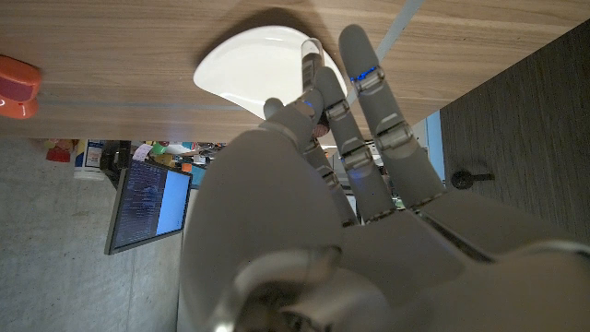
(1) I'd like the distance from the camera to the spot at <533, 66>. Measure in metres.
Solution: 0.917 metres
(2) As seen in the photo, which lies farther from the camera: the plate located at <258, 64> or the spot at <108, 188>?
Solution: The spot at <108, 188>
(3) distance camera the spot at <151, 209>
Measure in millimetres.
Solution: 1026 millimetres
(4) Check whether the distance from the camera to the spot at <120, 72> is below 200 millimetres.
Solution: No
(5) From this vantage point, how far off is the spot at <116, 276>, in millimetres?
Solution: 1386 millimetres
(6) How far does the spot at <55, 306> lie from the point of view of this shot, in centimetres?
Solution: 101.7 centimetres
